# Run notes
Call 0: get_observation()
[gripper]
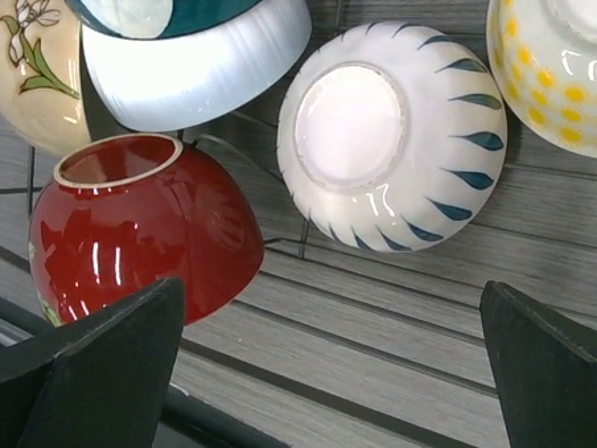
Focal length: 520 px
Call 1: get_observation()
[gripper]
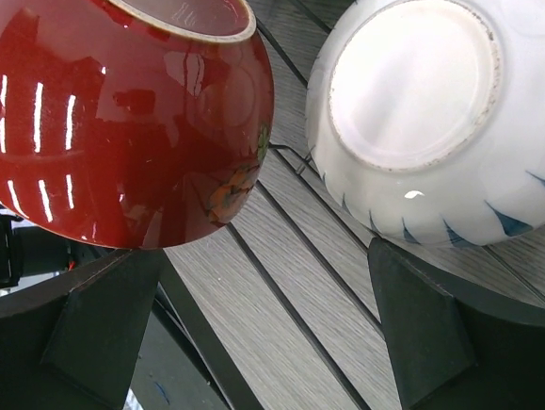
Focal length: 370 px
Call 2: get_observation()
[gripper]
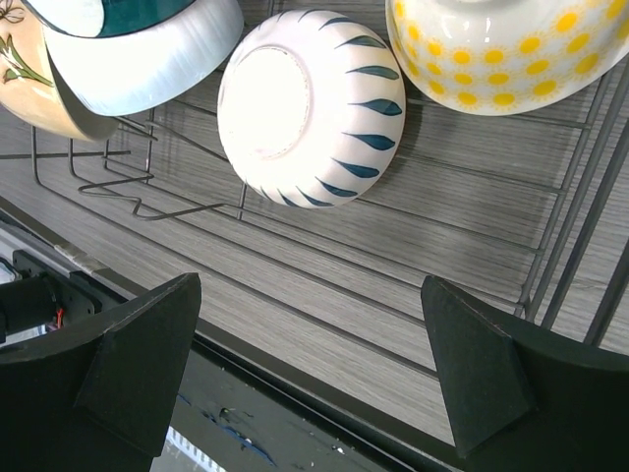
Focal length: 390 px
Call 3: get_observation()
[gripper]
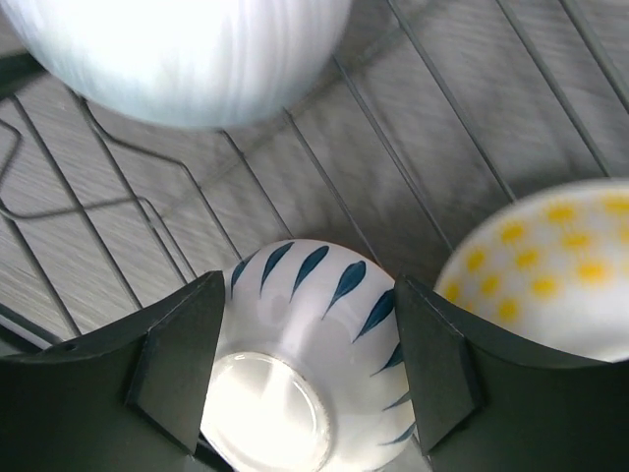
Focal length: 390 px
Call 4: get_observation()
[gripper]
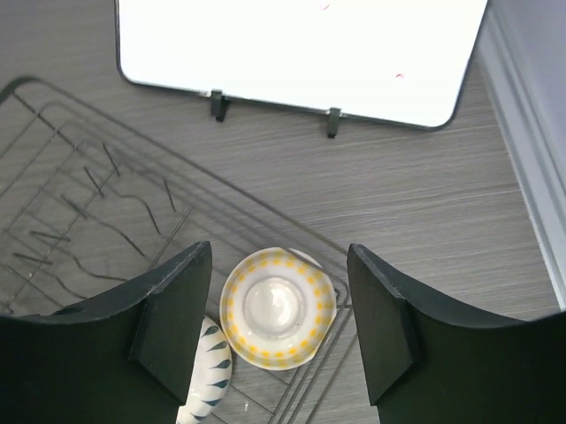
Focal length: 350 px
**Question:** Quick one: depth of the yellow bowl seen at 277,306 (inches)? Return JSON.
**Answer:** {"value_in": 12.1}

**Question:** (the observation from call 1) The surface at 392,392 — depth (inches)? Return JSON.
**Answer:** {"value_in": 8.0}

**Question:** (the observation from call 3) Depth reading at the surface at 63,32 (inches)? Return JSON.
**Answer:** {"value_in": 3.9}

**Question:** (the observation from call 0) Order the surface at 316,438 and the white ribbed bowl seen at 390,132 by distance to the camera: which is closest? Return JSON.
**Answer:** {"value": "white ribbed bowl seen at 390,132"}

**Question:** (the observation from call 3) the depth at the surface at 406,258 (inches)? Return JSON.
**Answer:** {"value_in": 7.4}

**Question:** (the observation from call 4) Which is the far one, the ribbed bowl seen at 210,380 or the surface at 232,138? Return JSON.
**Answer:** {"value": "surface at 232,138"}

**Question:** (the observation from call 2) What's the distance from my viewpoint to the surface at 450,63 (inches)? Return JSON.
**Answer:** {"value_in": 6.2}

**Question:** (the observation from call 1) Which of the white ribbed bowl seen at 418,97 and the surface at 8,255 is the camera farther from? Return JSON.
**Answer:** {"value": "surface at 8,255"}

